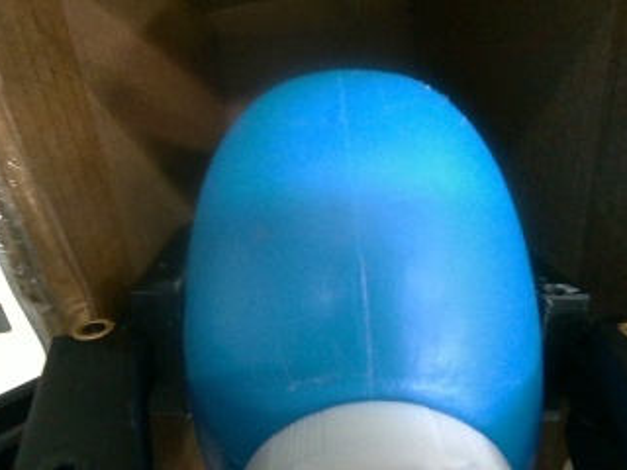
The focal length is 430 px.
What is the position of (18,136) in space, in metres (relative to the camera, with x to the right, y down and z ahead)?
(-0.037, -0.013, 0.052)

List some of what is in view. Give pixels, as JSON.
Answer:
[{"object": "white ribbed cap", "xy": [379, 441]}]

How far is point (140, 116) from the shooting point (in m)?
0.093

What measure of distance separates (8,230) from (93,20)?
0.043 m

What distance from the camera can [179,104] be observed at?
0.408 ft

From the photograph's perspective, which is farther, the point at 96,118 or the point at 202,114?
the point at 202,114

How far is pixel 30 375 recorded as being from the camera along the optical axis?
27.9cm

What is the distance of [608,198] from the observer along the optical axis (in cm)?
8.6

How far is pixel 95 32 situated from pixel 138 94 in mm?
19

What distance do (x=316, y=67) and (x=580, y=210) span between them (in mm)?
137

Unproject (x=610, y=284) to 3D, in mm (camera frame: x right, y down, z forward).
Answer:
(52, 9, 76)

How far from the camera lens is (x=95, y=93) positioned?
0.073 metres

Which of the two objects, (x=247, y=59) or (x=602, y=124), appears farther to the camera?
(x=247, y=59)

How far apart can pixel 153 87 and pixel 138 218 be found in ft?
0.151

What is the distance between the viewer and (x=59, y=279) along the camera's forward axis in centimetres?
6.1

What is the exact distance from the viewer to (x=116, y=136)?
80 mm

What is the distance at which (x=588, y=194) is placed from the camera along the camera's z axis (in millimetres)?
92

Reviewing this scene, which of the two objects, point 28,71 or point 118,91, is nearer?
point 28,71
